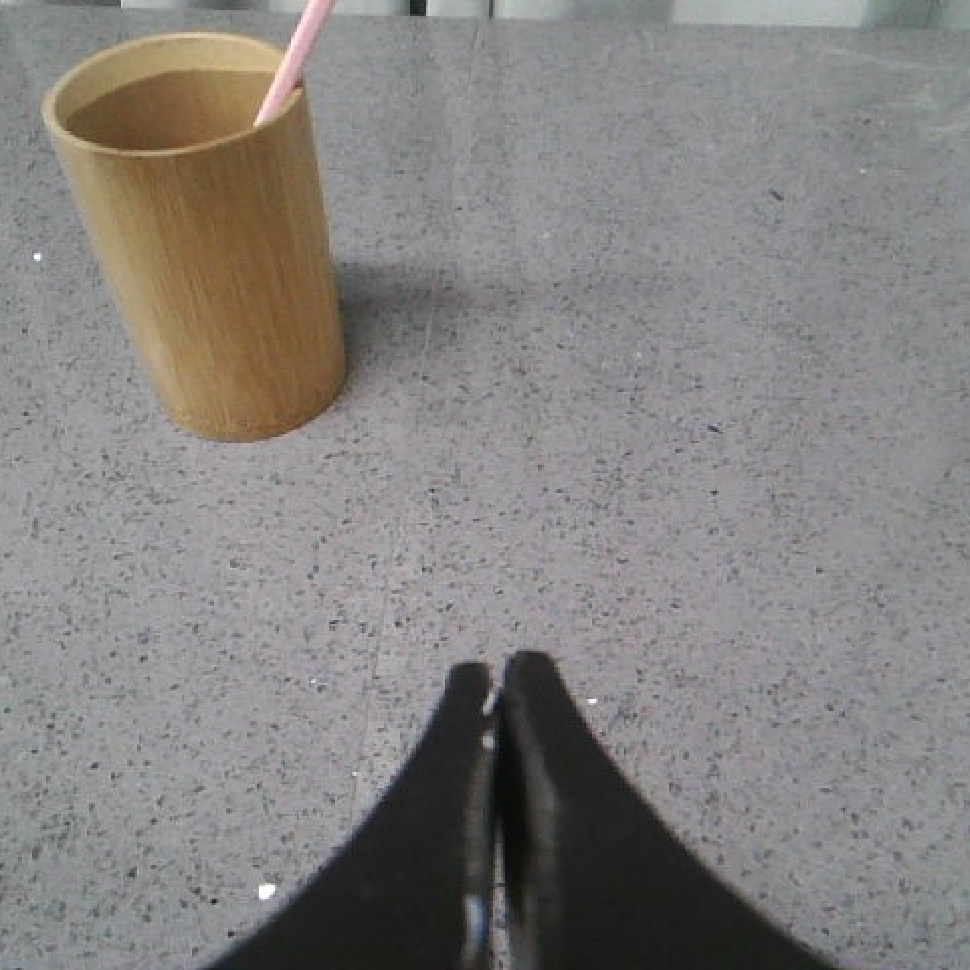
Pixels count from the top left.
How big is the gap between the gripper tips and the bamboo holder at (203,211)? 24.4 cm
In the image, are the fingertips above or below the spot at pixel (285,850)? above
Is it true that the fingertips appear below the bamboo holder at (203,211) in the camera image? yes
